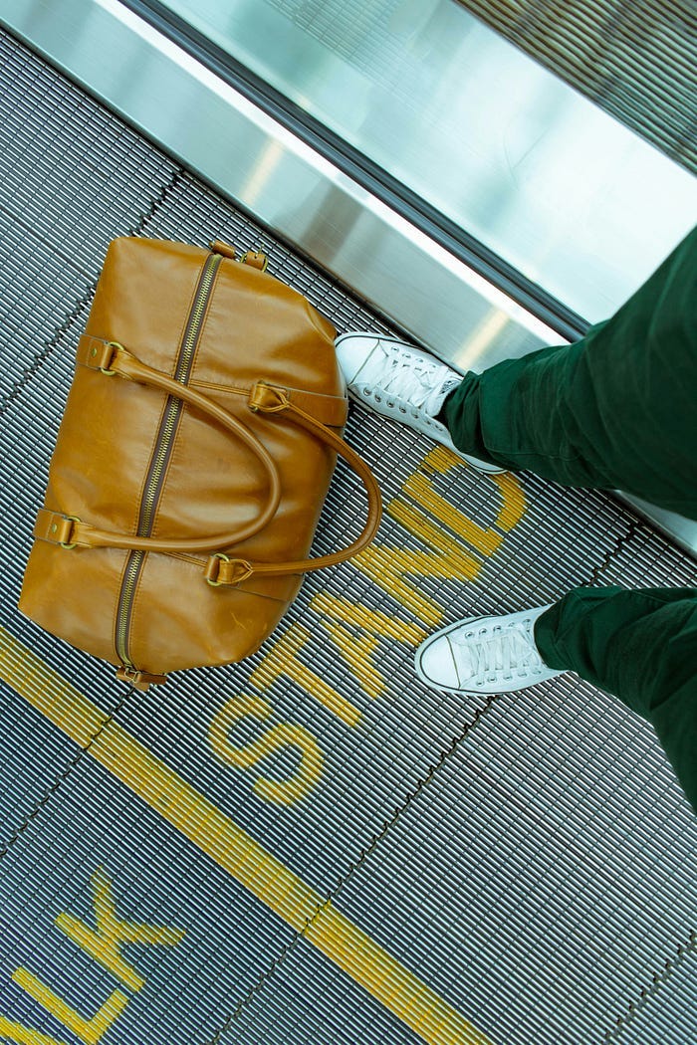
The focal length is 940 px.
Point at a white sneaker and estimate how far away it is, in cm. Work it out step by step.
Position in the image: (400, 383)
Opposite edges: (342, 335), (505, 469)
Apparent span = √((505 - 342)² + (469 - 335)²) = 211 px
Actual span ≈ 25.8 cm
Depth = focal length · actual span / apparent span = 940 · 25.8 / 211 = 114.9 cm
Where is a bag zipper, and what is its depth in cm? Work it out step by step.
Position in the image: (162, 455)
Opposite edges: (121, 662), (212, 254)
Apparent span = √((212 - 121)² + (662 - 254)²) = 418 px
Actual span ≈ 44.0 cm
Depth = focal length · actual span / apparent span = 940 · 44.0 / 418 = 98.9 cm
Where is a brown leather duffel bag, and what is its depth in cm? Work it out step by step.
Position in the image: (189, 464)
Opposite edges: (139, 687), (233, 251)
Apparent span = √((233 - 139)² + (687 - 251)²) = 446 px
Actual span ≈ 47.6 cm
Depth = focal length · actual span / apparent span = 940 · 47.6 / 446 = 100.3 cm
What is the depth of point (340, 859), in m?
1.223
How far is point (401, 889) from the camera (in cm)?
122.0
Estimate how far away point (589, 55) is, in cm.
90.9
